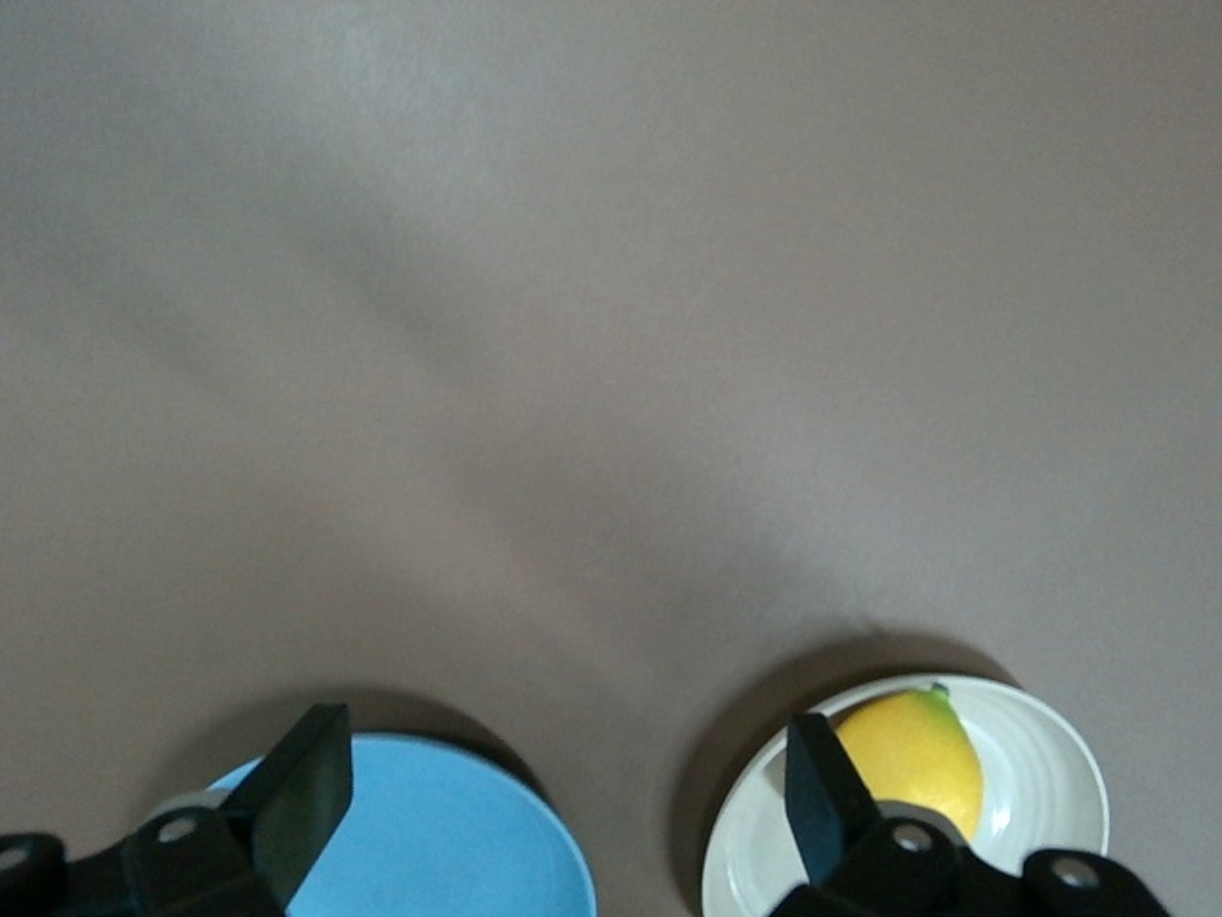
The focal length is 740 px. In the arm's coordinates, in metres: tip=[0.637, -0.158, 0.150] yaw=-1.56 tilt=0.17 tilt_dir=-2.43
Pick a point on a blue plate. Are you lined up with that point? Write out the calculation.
Blue plate: pixel (443, 835)
Going straight down, the gripper lands at: (553, 538)
Offset right in the image: about -0.054 m
Offset up in the image: about -0.136 m
Image right, in the arm's axes = (cos(yaw), sin(yaw)) = (cos(-1.56), sin(-1.56)) = (0.011, -1.000)
Image up, in the arm's axes = (-sin(yaw), cos(yaw)) = (1.000, 0.011)
Move = offset right * image right + offset up * image up = -0.054 * (0.011, -1.000) + (-0.136) * (1.000, 0.011) = (-0.137, 0.053) m
Target = tip + move = (0.637, -0.158) + (-0.137, 0.053) = (0.500, -0.105) m
Length of the move = sqrt((-0.137)^2 + 0.053^2) = 0.147 m
Lined up (within 0.02 m)? 0.147 >= 0.02, so no
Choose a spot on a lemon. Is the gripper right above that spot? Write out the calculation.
Lemon: pixel (905, 740)
Going straight down, the gripper lands at: (553, 538)
Offset right in the image: about 0.137 m
Offset up in the image: about -0.077 m
Image right, in the arm's axes = (cos(yaw), sin(yaw)) = (cos(-1.56), sin(-1.56)) = (0.011, -1.000)
Image up, in the arm's axes = (-sin(yaw), cos(yaw)) = (1.000, 0.011)
Move = offset right * image right + offset up * image up = 0.137 * (0.011, -1.000) + (-0.077) * (1.000, 0.011) = (-0.075, -0.138) m
Target = tip + move = (0.637, -0.158) + (-0.075, -0.138) = (0.562, -0.296) m
Length of the move = sqrt((-0.075)^2 + (-0.138)^2) = 0.157 m
Lined up (within 0.02 m)? 0.157 >= 0.02, so no
